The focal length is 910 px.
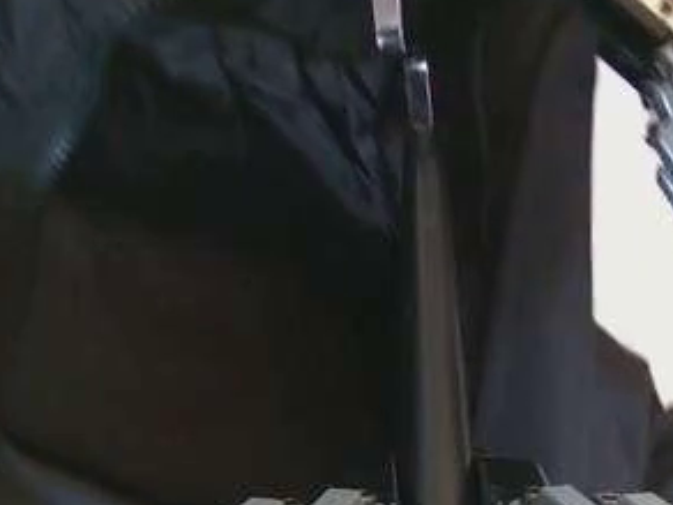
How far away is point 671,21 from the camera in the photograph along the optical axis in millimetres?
239

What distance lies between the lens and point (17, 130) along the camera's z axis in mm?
279

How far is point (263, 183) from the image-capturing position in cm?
37.0

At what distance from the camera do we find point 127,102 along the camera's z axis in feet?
1.07

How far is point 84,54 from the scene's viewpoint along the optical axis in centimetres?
28.6

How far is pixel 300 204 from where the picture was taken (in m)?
0.38

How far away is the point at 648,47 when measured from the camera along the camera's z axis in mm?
243

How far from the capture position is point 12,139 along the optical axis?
10.96 inches

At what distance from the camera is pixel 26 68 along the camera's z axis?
278mm

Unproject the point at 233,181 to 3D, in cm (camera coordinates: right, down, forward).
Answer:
(-4.0, -2.8, 35.8)
